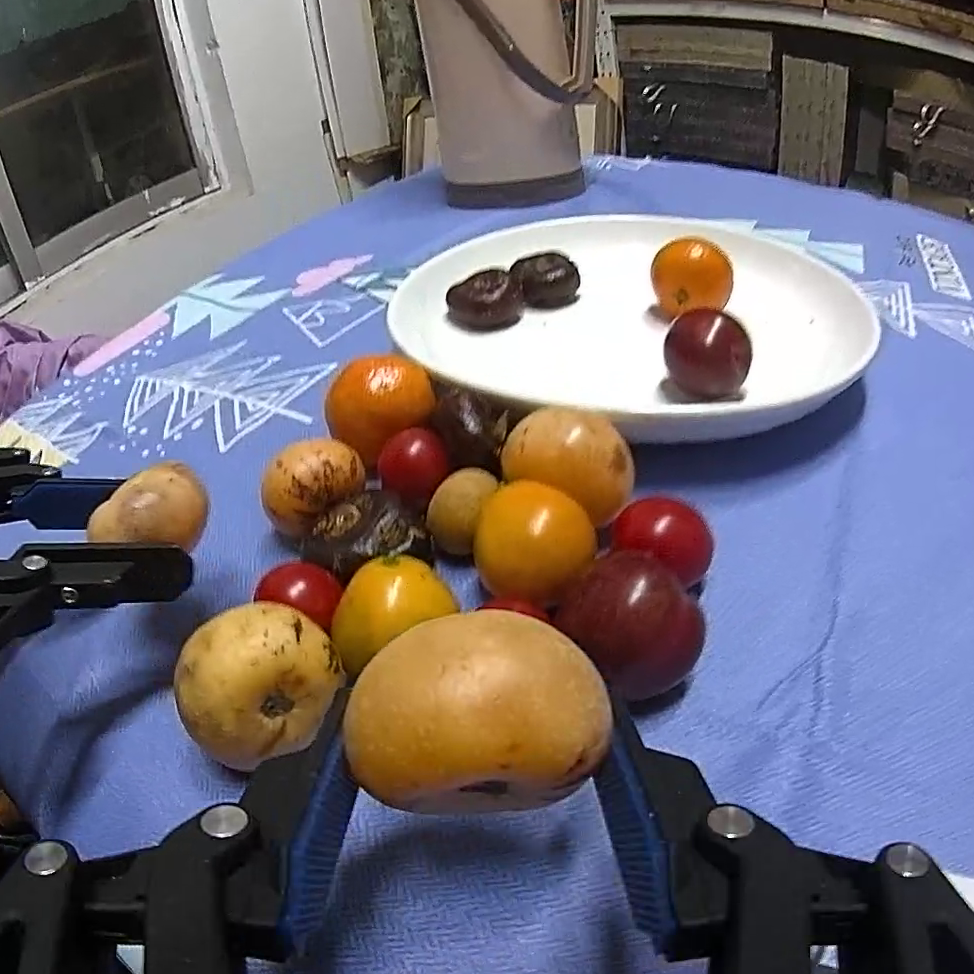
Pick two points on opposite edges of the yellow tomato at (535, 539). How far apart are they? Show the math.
True size ≈ 3.4 cm
Edges: (521, 598), (549, 486)
Apparent size = √((549 − 521)² + (598 − 486)²) = 115 px
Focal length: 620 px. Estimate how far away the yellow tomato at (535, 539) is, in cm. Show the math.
Distance from the camera = focal length × true size ÷ apparent size = 620 × 3.4 ÷ 115 = 18.3 cm
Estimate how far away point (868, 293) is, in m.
0.344
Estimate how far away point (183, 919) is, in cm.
5.5
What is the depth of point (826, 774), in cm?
13.8
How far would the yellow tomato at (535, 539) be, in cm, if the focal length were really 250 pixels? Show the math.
Distance from the camera = focal length × true size ÷ apparent size = 250 × 3.4 ÷ 115 = 7.4 cm
